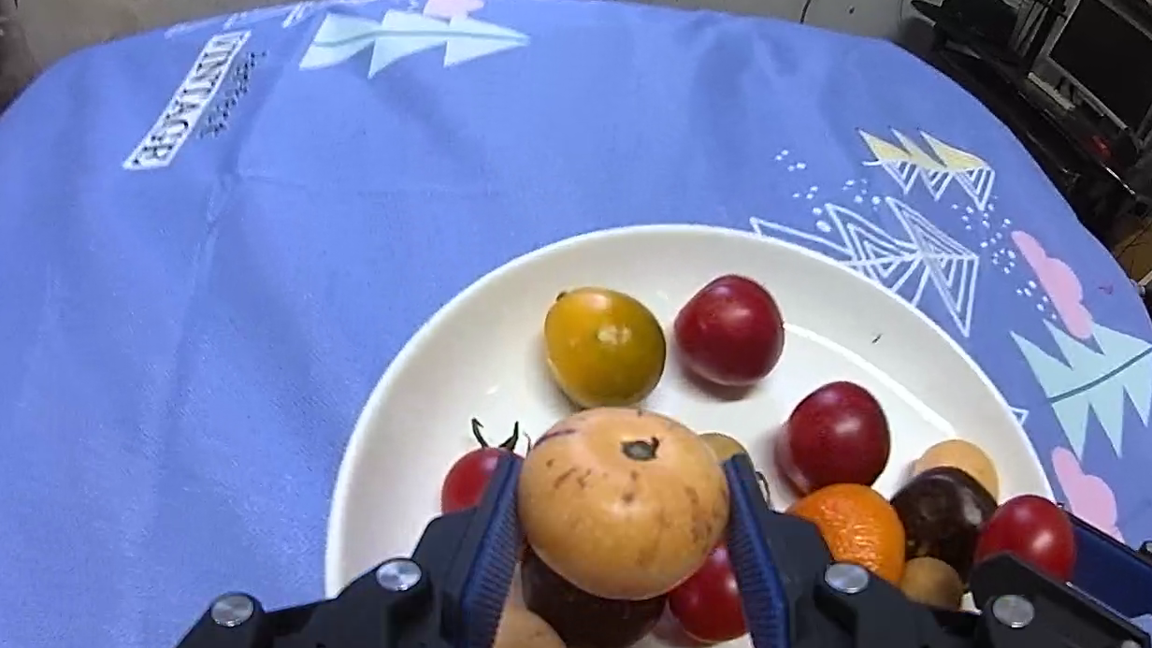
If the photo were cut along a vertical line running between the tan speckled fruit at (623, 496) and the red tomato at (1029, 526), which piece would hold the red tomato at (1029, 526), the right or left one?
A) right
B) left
A
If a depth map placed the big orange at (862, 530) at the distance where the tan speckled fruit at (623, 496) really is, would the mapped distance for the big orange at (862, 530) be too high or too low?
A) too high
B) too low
B
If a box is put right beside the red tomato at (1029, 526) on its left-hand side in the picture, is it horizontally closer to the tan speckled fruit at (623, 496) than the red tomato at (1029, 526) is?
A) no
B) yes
B
